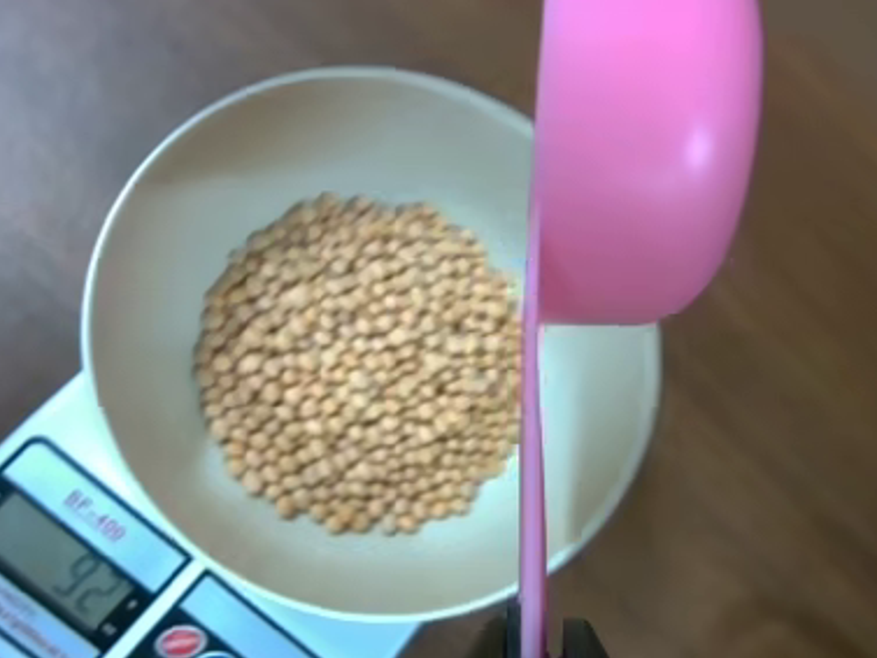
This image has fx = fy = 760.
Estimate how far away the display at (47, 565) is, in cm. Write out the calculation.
True size: about 2.1 cm
Edge pixels: (32, 587), (71, 535)
Size in pixels = sqrt((71 - 32)^2 + (587 - 535)^2) = 65 px
Distance from the camera = focal length * true size / size in pixels = 760 * 2.1 / 65 = 24.6 cm
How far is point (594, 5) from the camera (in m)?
0.095
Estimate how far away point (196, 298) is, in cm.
25.2
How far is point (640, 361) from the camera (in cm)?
25.2
